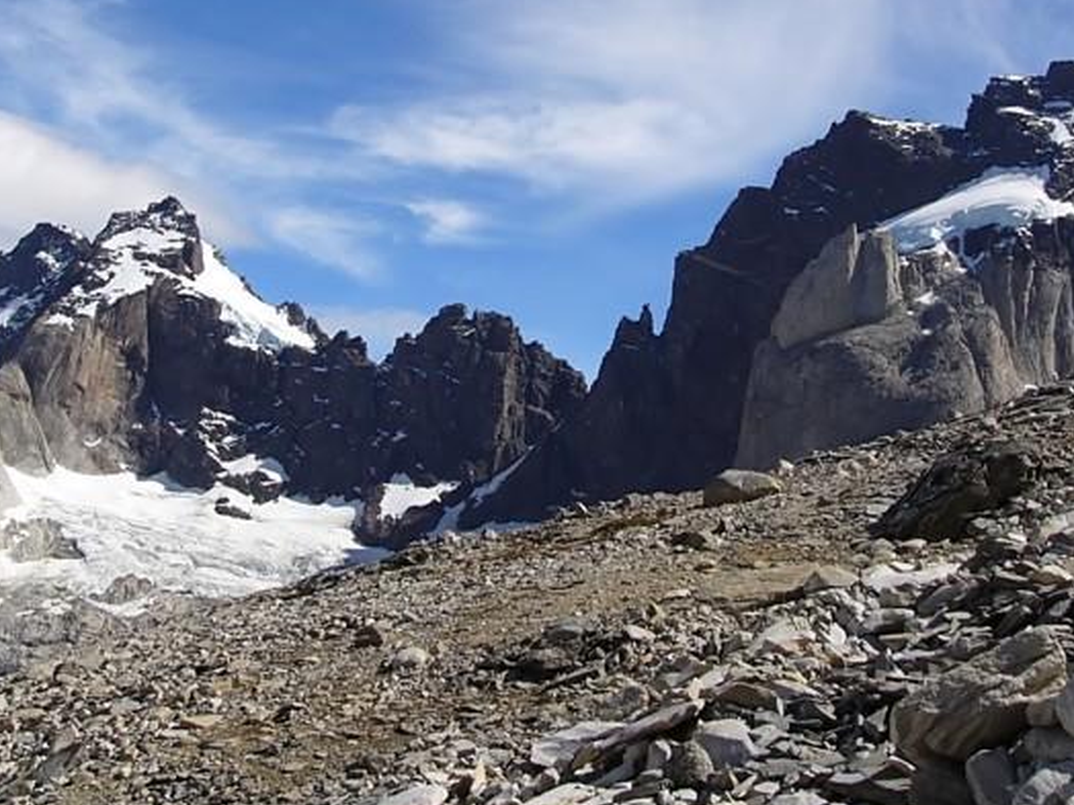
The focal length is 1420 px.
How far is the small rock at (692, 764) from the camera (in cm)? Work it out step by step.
Endpoints: (665, 769), (714, 769)
Real size ≈ 30.0 cm
Size in the image = 714 - 665 = 49 px
Depth = focal length · real size / size in the image = 1420 · 30.0 / 49 = 869.4 cm
